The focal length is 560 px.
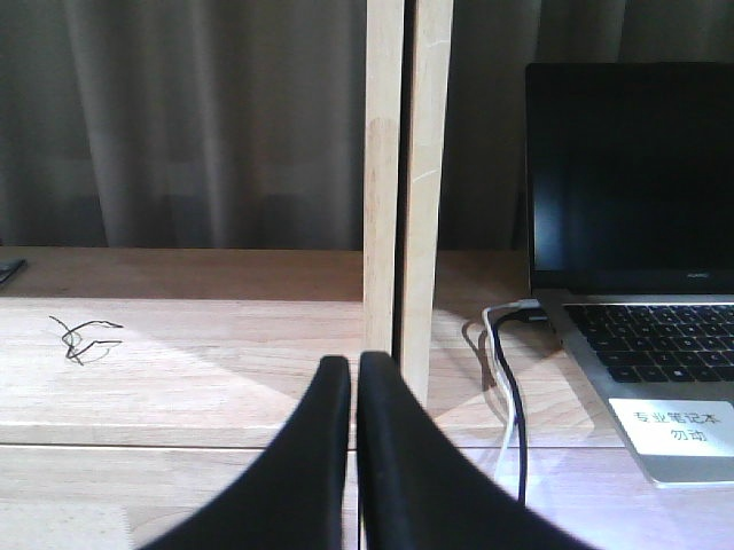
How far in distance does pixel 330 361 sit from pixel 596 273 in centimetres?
49.4

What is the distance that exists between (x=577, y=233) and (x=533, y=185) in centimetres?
6.2

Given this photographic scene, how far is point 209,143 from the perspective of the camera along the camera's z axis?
0.689 metres

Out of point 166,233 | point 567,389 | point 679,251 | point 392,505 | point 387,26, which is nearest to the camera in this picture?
point 392,505

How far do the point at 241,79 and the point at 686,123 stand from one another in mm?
471

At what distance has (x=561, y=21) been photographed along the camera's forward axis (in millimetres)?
647

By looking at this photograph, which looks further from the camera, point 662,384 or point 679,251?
point 679,251

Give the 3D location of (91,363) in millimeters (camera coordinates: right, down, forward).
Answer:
(-206, 88, 450)

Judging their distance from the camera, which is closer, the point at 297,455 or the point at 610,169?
the point at 297,455

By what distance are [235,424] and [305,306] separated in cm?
16.7

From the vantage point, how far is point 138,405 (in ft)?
1.333

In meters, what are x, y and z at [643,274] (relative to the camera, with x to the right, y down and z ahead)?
(0.276, 0.021, 0.543)

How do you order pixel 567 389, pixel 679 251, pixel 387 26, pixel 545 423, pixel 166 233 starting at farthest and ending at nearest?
pixel 166 233 > pixel 679 251 > pixel 567 389 > pixel 545 423 > pixel 387 26

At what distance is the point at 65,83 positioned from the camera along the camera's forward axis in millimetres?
666

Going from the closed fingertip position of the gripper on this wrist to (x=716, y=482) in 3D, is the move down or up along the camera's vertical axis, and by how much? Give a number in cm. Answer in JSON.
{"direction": "down", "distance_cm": 10.5}

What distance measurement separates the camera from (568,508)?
41.7 centimetres

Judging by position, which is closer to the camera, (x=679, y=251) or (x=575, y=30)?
(x=679, y=251)

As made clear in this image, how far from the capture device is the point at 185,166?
2.299 ft

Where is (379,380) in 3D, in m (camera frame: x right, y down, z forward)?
(0.005, 0.023, 0.102)

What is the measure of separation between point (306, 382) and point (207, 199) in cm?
36.7

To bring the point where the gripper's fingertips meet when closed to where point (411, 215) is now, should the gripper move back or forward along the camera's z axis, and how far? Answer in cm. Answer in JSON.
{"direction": "forward", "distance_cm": 21.0}

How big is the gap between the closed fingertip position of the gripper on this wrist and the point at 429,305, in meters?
0.237

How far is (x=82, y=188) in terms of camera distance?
0.715m

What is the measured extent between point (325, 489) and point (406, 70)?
27.0 centimetres

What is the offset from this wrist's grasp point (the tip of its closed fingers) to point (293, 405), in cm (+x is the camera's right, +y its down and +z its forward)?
(-4.3, 7.9, 28.4)

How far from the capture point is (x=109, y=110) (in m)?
0.671

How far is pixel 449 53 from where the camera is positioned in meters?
0.297
